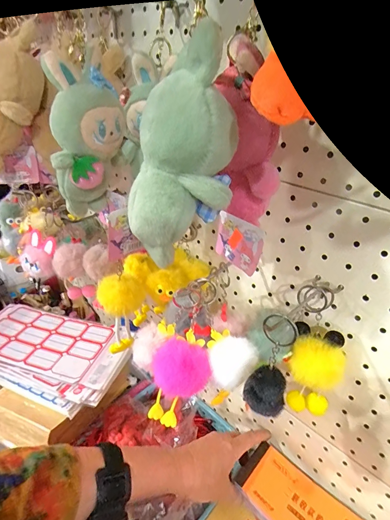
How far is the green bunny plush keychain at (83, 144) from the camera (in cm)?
33.1
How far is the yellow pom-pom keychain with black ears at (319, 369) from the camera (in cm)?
34.7
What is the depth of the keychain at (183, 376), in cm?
32.2
